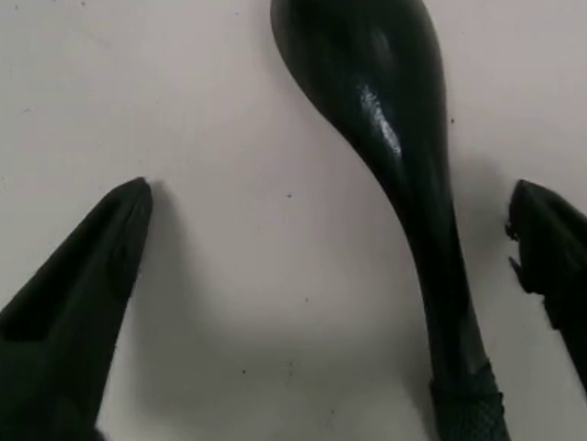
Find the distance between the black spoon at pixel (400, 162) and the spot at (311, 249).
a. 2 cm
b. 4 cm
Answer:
b.
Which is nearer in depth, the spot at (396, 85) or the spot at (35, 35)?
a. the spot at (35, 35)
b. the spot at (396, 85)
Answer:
b.
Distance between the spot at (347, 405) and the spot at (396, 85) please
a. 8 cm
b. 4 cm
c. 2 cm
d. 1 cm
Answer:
a.
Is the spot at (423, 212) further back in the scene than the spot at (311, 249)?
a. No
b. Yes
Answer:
a.
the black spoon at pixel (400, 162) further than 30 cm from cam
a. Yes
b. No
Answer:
b.
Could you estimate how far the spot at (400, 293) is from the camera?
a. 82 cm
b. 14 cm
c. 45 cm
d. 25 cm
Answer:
b.
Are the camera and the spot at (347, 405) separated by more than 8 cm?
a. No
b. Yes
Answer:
b.
